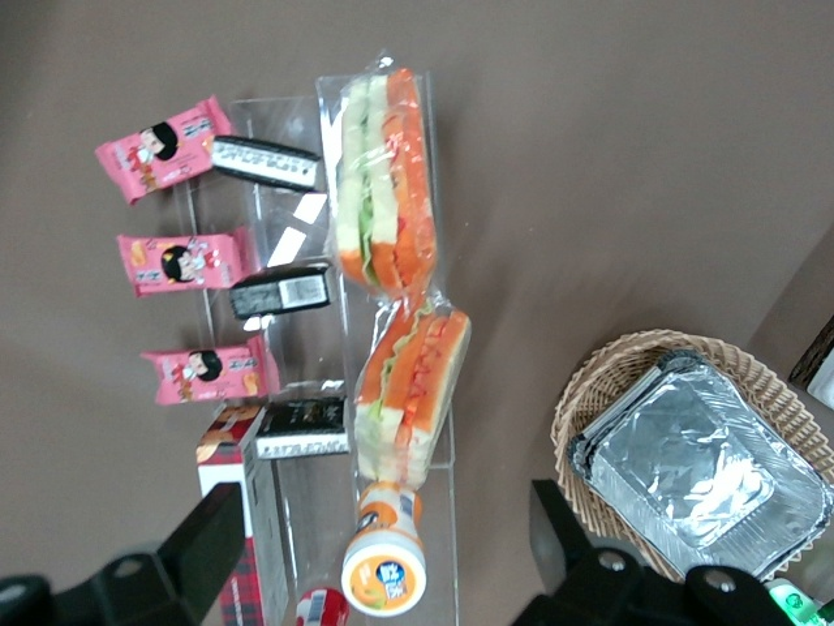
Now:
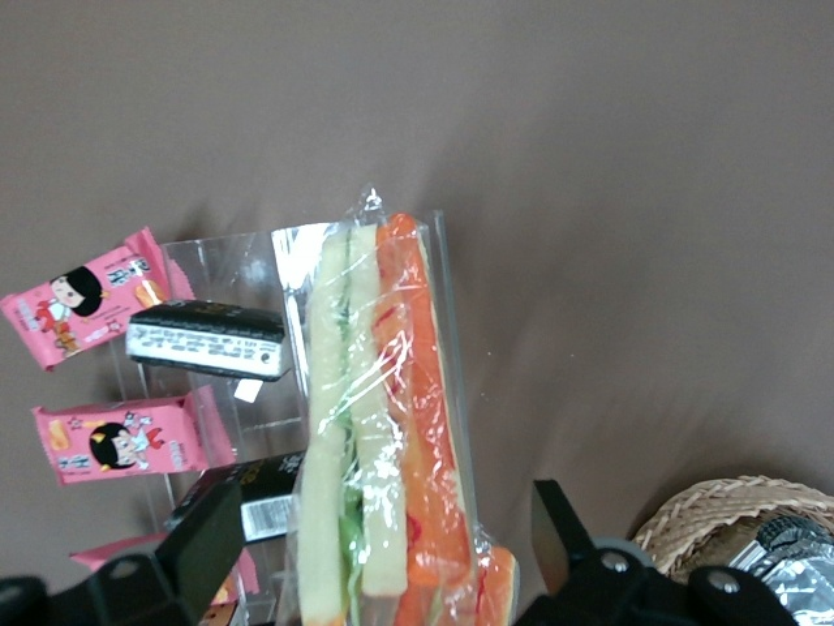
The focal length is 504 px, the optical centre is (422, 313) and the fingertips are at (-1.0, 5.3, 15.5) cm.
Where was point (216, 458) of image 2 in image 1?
[255, 272]
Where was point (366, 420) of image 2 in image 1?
[376, 171]
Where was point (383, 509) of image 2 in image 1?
[385, 209]
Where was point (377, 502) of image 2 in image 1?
[381, 206]
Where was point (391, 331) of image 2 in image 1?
[394, 128]
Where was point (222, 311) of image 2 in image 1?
[275, 142]
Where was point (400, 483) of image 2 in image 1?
[395, 200]
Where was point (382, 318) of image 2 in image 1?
[388, 121]
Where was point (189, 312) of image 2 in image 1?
[253, 139]
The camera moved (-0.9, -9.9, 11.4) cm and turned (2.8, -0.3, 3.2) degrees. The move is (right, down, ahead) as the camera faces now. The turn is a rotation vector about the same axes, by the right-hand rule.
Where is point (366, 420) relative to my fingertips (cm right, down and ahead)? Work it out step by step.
Match in image 1: (376, 171)
Lens distortion: small
Without the rotation = (376, 171) rotated by (-2.8, 0.3, -3.2) degrees = (372, 200)
Parallax in y = 200 - 420 = -220 px
Pixels from centre = 200 - 313 = -113 px
Depth = (focal length * move down - pixels from centre * move ahead) / parallax = (504 * (-9.9) - (-113) * 11.4) / (-220) = (-4989.6 - (-1288.2)) / (-220) = -3701.4 / (-220) = 16.8 cm
Right of the camera = (x - centre x) * depth / focal length = (366 - 422) * 16.8 / 504 = -1.9 cm
Down from the camera = (y - centre y) * depth / focal length = (420 - 313) * 16.8 / 504 = 3.6 cm
Offset = (right, down, depth) - fingertips = (-1.9, 3.6, 16.8) - (-1.0, 5.3, 15.5) = (-0.9, -1.7, 1.3) cm
Between the fingers? no
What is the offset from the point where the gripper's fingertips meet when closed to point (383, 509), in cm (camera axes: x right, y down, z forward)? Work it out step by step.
Match in image 1: (385, 209)
Lens distortion: small
Without the rotation = (385, 209) rotated by (-2.8, 0.3, -3.2) degrees = (383, 237)
Parallax in y = 237 - 509 = -272 px
Pixels from centre = 237 - 313 = -76 px
Depth = (focal length * move down - pixels from centre * move ahead) / parallax = (504 * (-9.9) - (-76) * 11.4) / (-272) = (-4989.6 - (-866.4)) / (-272) = -4123.2 / (-272) = 15.2 cm
Right of the camera = (x - centre x) * depth / focal length = (383 - 422) * 15.2 / 504 = -1.2 cm
Down from the camera = (y - centre y) * depth / focal length = (509 - 313) * 15.2 / 504 = 5.9 cm
Offset = (right, down, depth) - fingertips = (-1.2, 5.9, 15.2) - (-1.0, 5.3, 15.5) = (-0.2, 0.6, -0.3) cm
Between the fingers? yes
